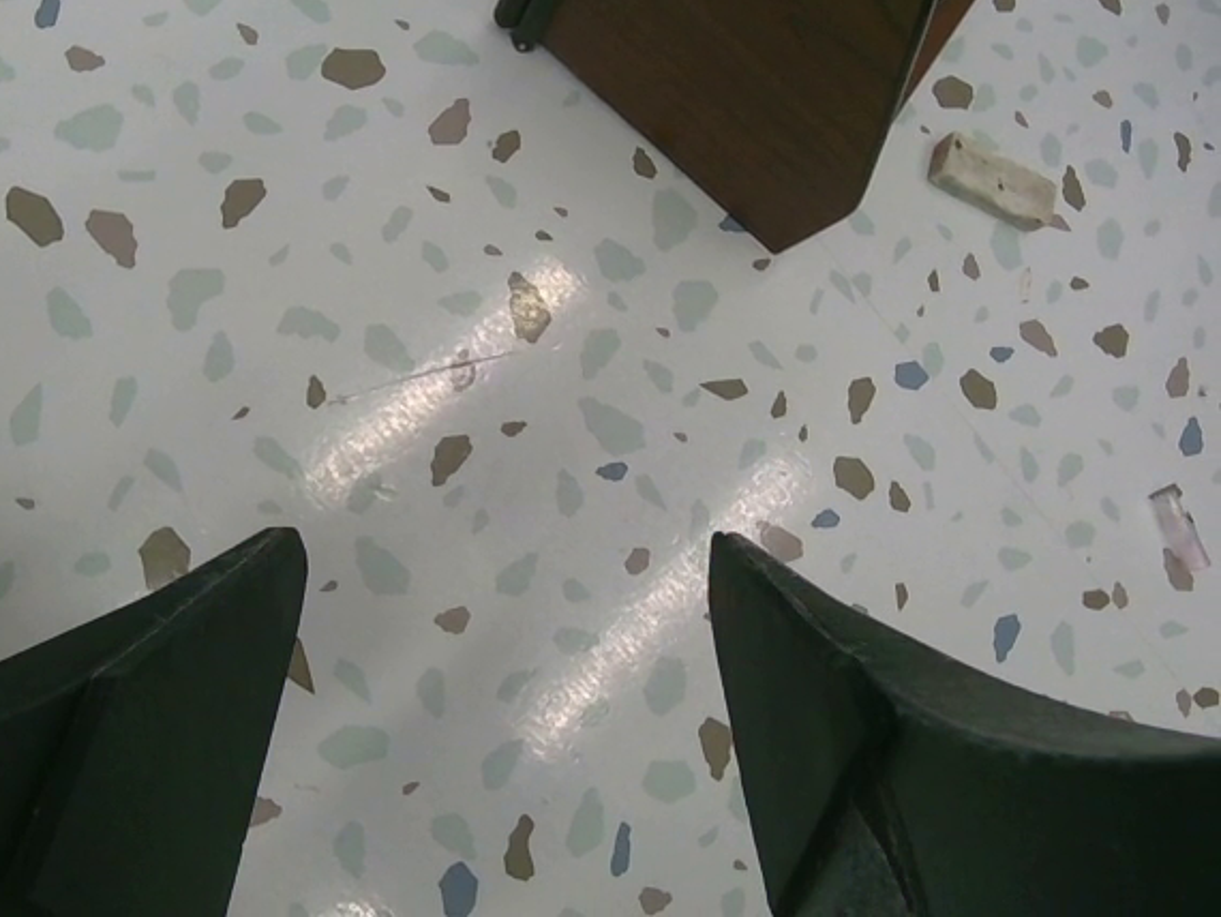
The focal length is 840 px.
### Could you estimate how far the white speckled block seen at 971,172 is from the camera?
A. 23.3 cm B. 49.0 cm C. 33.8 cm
C

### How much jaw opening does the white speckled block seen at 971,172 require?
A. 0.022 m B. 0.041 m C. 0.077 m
A

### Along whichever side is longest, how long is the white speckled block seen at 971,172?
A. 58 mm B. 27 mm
A

